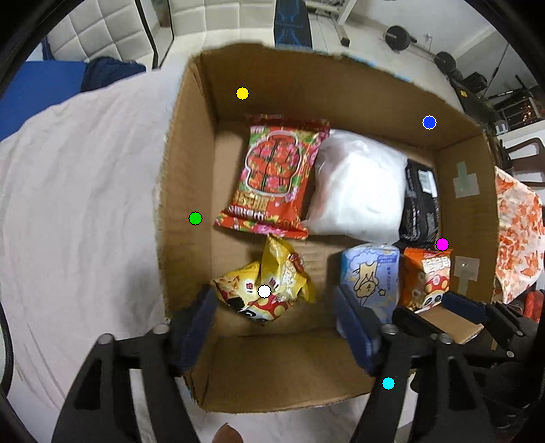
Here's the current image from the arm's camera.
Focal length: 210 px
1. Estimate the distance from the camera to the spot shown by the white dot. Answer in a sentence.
Relative to the camera, the spot shown by the white dot sits at a depth of 16.2 cm.
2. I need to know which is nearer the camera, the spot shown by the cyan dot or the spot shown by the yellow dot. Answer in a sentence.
Measured from the camera, the closer of the spot shown by the cyan dot and the spot shown by the yellow dot is the spot shown by the cyan dot.
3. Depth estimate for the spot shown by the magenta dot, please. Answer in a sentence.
In this image, the depth of the spot shown by the magenta dot is roughly 23.2 cm.
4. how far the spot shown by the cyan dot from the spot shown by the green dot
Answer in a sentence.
The real-world distance between the spot shown by the cyan dot and the spot shown by the green dot is approximately 15.9 cm.
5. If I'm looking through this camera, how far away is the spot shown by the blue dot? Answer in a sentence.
In camera coordinates, the spot shown by the blue dot has a depth of 16.8 cm.
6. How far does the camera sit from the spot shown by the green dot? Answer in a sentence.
The spot shown by the green dot is at a depth of 15.5 cm.
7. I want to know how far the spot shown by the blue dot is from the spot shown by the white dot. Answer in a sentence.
From the spot shown by the blue dot to the spot shown by the white dot it is 25.7 cm.
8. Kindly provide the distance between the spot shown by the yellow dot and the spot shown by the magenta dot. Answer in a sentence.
From the spot shown by the yellow dot to the spot shown by the magenta dot it is 31.9 cm.
